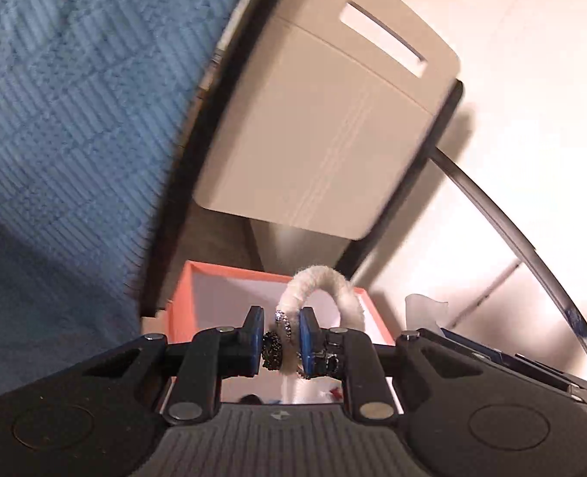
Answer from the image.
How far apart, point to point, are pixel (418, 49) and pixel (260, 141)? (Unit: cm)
25.4 centimeters.
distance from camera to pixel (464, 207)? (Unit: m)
0.519 meters.
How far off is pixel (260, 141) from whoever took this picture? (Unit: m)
0.363 meters.
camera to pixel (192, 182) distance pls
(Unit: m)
0.350 meters.
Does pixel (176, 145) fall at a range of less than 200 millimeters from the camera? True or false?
False.
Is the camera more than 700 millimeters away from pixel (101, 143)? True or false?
False.
